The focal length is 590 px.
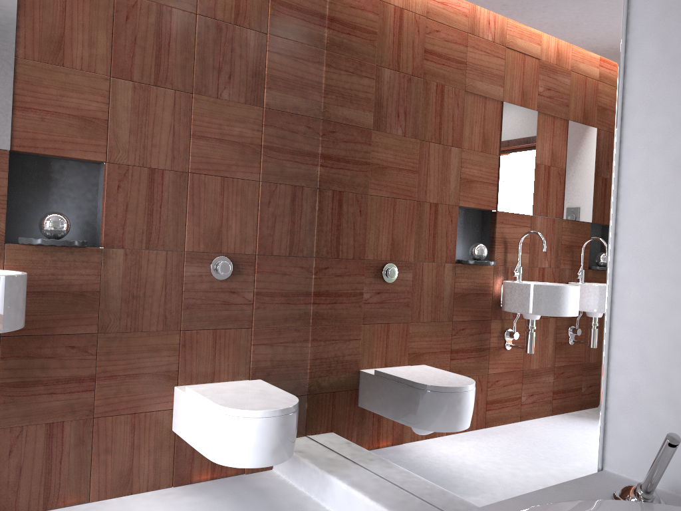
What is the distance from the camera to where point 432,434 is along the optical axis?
80.5 inches

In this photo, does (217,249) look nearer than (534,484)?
No

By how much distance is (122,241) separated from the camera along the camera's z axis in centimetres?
223

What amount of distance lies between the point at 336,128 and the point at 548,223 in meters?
1.19

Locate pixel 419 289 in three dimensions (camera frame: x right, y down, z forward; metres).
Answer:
(0.29, 0.12, 2.13)

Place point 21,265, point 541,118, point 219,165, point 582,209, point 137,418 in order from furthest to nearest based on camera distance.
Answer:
point 219,165, point 137,418, point 21,265, point 541,118, point 582,209

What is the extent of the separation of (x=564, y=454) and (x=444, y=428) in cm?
46

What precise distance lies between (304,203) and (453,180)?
0.86m

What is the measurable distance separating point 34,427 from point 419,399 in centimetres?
137

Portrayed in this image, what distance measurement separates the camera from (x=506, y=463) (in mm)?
1782

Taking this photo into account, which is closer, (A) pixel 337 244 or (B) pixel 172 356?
(B) pixel 172 356

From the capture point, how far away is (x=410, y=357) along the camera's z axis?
2152 mm

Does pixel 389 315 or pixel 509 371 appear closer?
pixel 509 371

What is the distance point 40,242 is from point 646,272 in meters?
1.86

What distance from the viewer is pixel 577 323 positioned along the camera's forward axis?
1.61m

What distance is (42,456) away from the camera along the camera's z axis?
2104mm

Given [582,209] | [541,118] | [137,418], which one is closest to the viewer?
[582,209]

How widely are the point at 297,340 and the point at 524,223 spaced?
4.18 feet

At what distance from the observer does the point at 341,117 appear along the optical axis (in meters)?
2.58

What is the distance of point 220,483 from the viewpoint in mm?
2449

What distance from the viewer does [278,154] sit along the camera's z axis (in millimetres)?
2589

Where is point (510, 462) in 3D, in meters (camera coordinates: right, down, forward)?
(0.51, 0.62, 1.77)

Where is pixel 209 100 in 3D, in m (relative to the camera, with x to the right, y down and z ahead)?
(-0.53, -0.63, 2.41)
